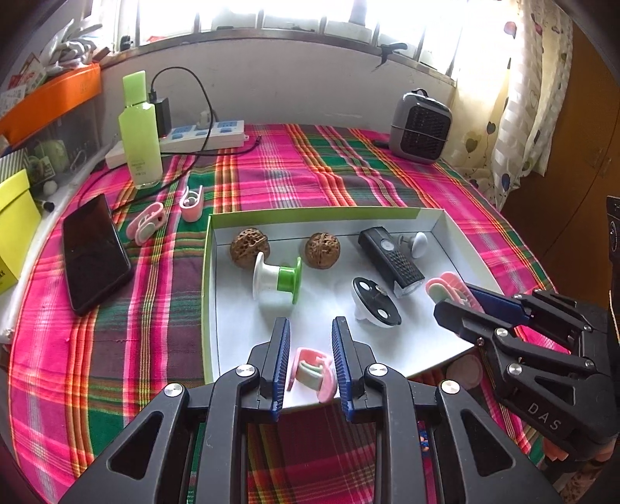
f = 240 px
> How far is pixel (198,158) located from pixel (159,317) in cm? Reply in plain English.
That's roughly 25.3 centimetres.
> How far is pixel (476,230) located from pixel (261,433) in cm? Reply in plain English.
That's roughly 35.6 centimetres.
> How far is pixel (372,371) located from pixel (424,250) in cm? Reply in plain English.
That's roughly 17.0 centimetres.
